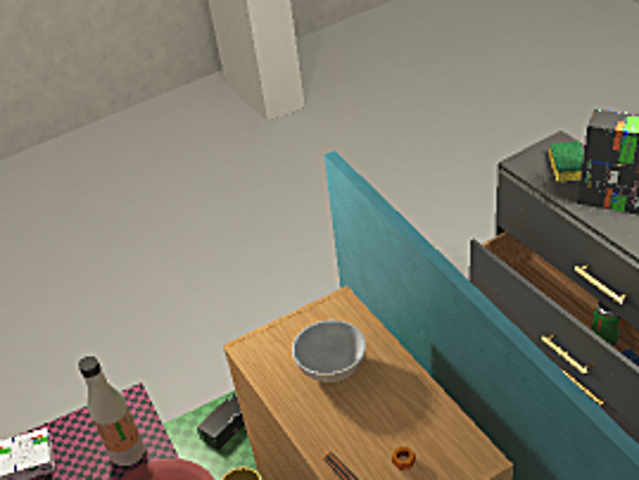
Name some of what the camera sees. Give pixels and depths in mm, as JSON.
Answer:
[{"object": "bowl", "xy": [329, 350], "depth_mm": 1249}]

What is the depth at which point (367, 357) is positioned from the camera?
123.8 cm

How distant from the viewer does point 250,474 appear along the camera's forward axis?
136.4 cm

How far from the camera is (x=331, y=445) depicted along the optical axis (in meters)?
1.13

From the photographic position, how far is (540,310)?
201.9cm

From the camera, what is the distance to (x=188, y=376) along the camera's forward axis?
2816 mm

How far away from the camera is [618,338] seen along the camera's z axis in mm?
2073
